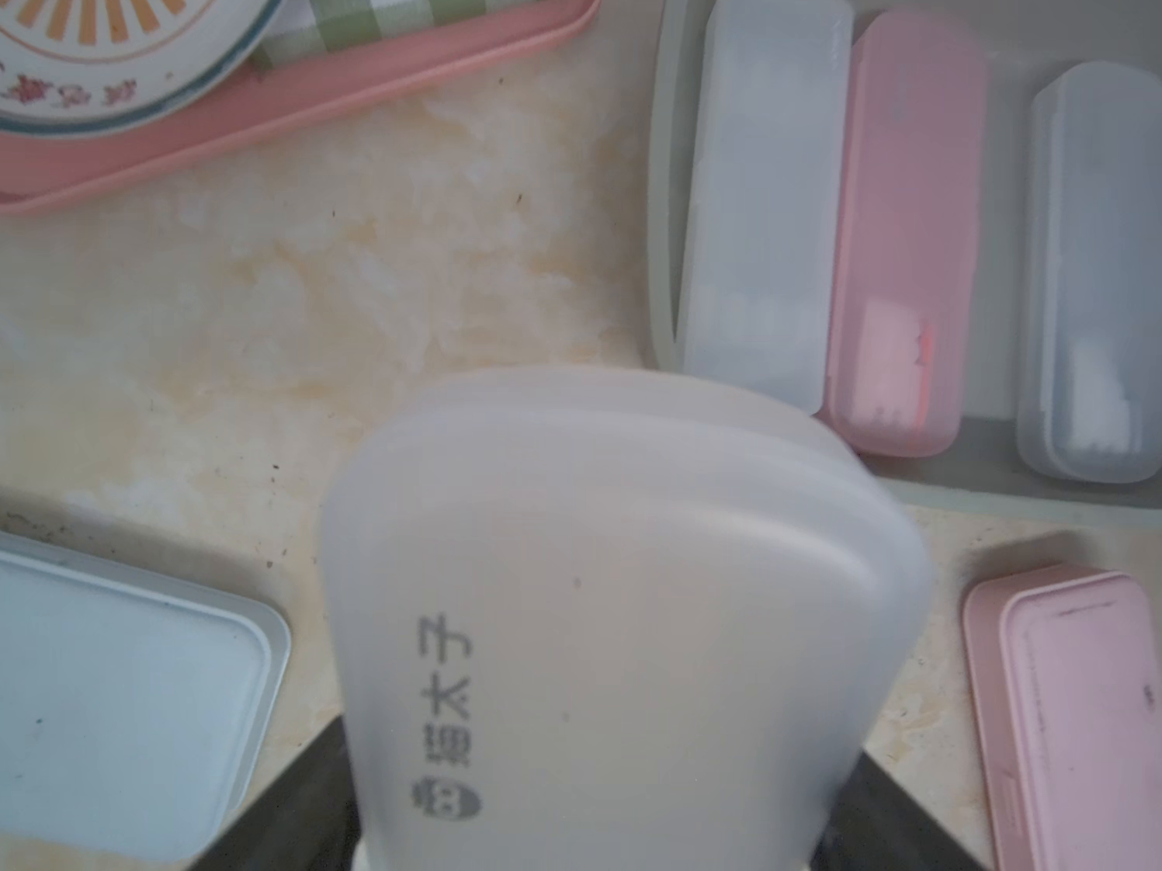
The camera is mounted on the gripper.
**Question:** The pink case at (916, 99) — real length?
(1) 0.22m
(2) 0.12m
(3) 0.07m
**Answer:** 1

**Question:** From this photo, how wide is the pink case at (916, 99)?
(1) 0.08m
(2) 0.04m
**Answer:** 1

**Question:** Distance between the pink tray at (5, 174) and the pink case at (916, 99) please
(1) 1.64m
(2) 0.84m
(3) 0.43m
**Answer:** 3

**Question:** From where the camera stands, is the pink case at (916, 99) or the pink tray at (5, 174) closer?
(1) the pink tray
(2) the pink case
**Answer:** 1

